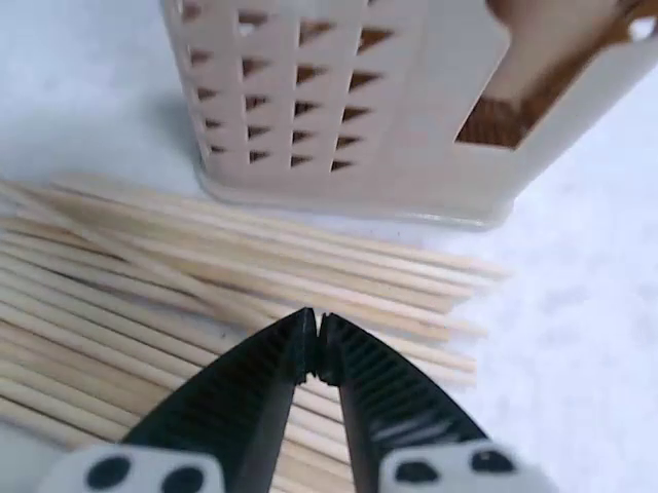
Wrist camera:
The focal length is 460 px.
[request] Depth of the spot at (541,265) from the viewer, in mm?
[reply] Around 214 millimeters.
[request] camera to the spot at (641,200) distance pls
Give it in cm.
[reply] The camera is 23.5 centimeters from the spot at (641,200).
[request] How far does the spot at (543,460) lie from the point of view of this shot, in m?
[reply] Looks like 0.180 meters.
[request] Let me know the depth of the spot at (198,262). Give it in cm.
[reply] It's roughly 19.2 centimeters from the lens.
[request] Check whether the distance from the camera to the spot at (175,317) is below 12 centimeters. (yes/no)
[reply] No.
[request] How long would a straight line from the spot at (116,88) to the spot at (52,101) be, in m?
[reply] approx 0.029 meters
